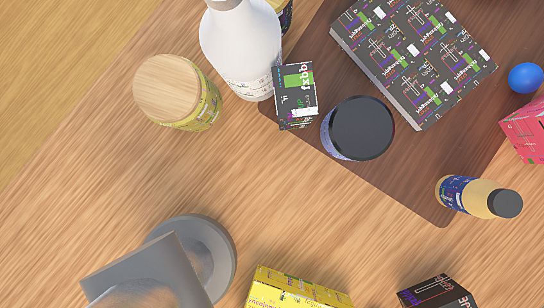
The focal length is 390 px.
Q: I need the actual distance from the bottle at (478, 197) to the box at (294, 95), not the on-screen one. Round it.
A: 0.24 meters.
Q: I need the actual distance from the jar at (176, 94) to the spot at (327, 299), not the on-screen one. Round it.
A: 0.31 meters.
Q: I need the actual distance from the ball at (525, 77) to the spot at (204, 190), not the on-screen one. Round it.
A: 0.44 meters.
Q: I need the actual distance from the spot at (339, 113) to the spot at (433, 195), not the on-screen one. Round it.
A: 0.21 meters.
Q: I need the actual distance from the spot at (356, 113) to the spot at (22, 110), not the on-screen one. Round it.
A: 1.48 meters.
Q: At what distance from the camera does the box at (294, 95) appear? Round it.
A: 0.36 meters.
